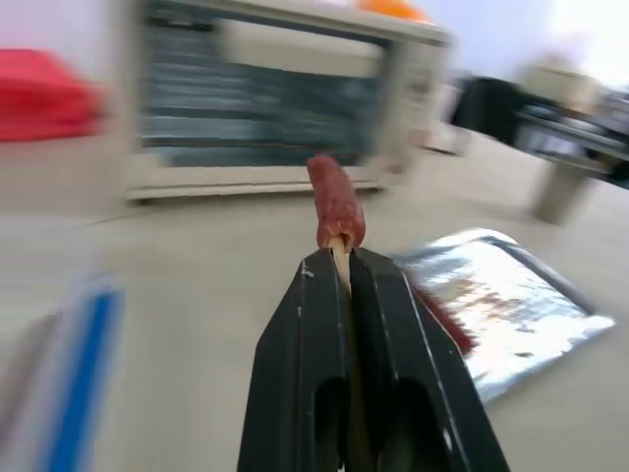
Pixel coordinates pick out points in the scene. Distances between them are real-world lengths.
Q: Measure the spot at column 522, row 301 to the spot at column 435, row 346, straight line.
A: 13 in
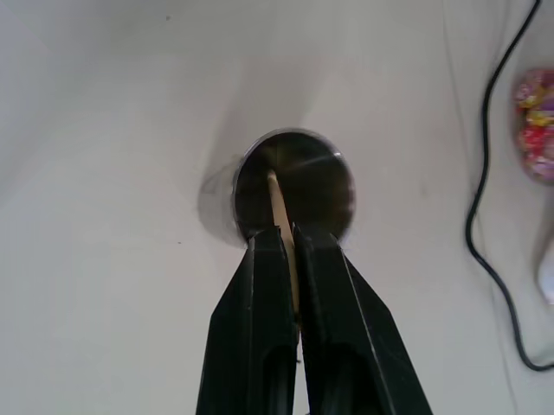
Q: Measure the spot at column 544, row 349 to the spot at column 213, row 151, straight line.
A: 17 in
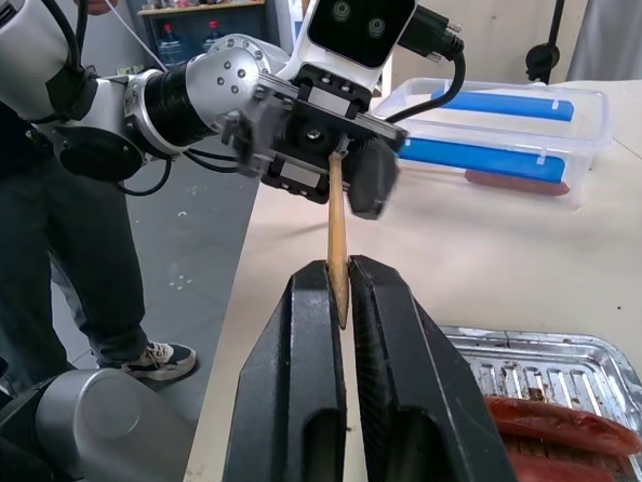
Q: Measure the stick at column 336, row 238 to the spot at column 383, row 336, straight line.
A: 2 in
